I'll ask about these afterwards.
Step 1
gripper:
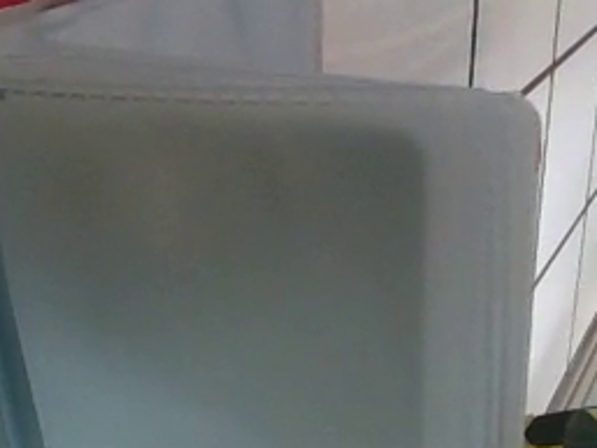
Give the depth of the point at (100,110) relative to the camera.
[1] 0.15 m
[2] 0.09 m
2
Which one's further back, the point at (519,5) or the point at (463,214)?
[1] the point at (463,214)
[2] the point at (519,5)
2
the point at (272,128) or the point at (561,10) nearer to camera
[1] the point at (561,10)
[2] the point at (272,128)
2
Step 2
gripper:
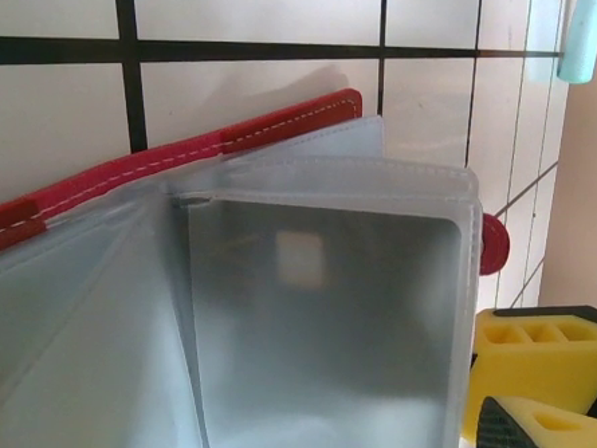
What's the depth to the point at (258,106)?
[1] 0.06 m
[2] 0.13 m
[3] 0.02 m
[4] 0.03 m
2
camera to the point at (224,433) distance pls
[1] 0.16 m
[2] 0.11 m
2
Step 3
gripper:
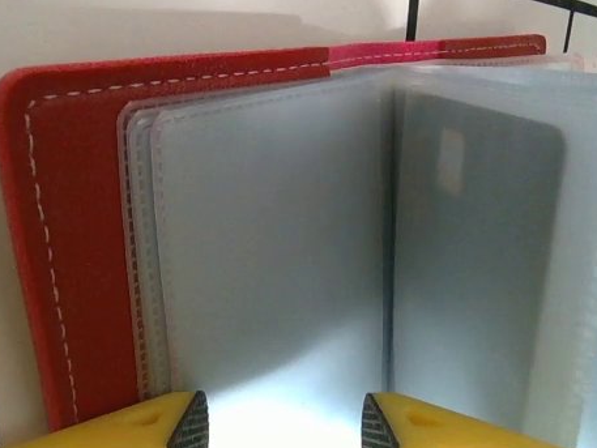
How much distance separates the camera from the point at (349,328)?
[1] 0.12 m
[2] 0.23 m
1
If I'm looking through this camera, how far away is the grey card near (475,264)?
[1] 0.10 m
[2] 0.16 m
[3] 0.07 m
1
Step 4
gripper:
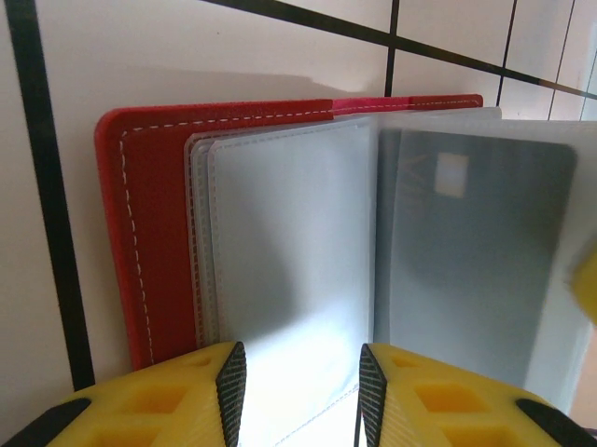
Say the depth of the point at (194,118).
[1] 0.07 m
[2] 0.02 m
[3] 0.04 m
1
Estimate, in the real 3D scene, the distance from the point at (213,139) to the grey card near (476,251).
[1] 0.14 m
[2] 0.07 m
2
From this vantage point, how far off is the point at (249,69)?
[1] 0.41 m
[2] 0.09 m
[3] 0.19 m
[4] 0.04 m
2
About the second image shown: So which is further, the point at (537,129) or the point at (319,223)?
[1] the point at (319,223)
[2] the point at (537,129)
2
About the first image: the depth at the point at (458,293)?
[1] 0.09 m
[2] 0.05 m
1
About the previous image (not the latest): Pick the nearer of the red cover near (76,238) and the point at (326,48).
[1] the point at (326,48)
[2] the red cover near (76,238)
2
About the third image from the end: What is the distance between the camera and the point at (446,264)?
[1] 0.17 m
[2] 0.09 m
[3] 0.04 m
2
